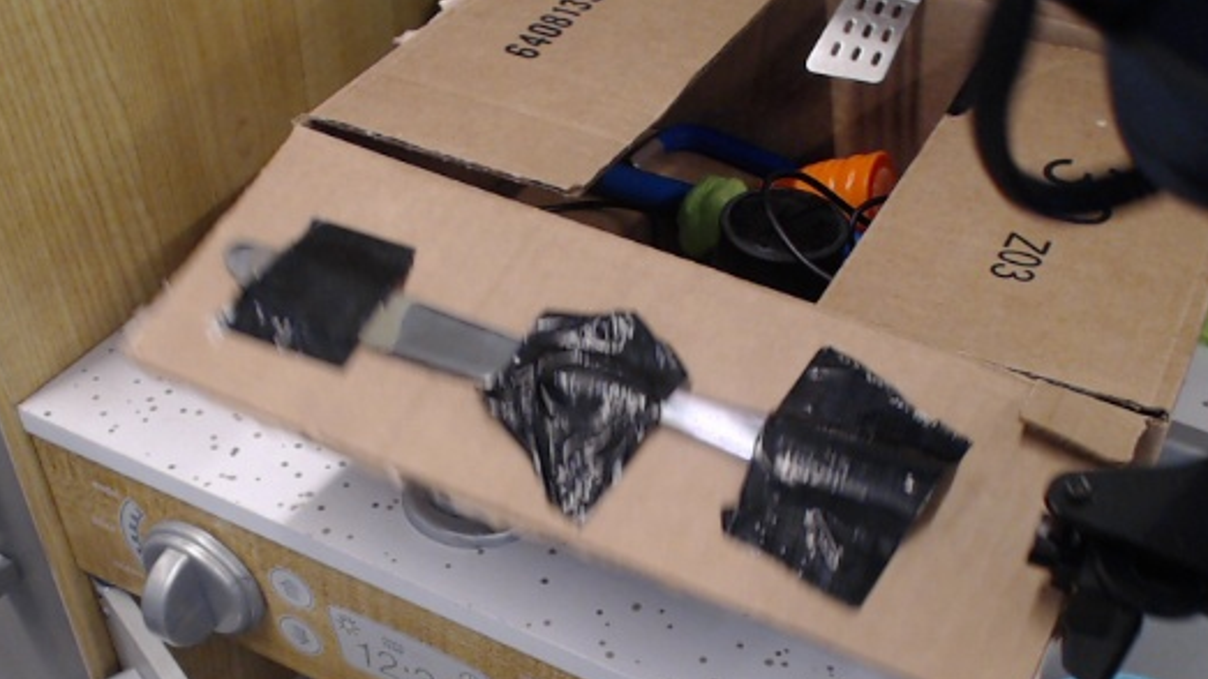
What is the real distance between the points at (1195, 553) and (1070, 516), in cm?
2.7
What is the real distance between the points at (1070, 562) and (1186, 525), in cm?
2.9
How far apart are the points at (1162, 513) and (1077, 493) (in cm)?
1.9
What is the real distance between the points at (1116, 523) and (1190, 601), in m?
0.032
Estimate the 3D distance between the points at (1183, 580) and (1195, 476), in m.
0.025
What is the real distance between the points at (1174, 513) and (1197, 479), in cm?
1.1
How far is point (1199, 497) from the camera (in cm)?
31.5
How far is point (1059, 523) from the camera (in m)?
0.326
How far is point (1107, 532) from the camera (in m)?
0.313
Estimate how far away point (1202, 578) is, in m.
0.324
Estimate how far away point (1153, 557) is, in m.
0.328
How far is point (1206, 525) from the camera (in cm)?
31.1
